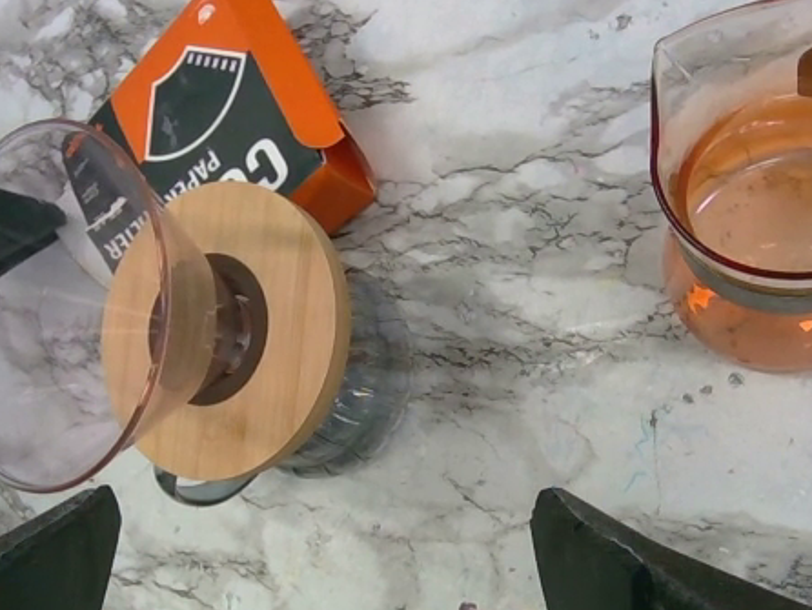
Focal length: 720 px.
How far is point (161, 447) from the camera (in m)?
0.294
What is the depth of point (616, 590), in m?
0.102
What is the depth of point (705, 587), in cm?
9.0
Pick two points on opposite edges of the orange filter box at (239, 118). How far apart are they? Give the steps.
True size: about 14.2 cm
Edges: (162, 35), (339, 226)
Apparent size = sqrt((339 - 162)^2 + (226 - 35)^2) = 260 px
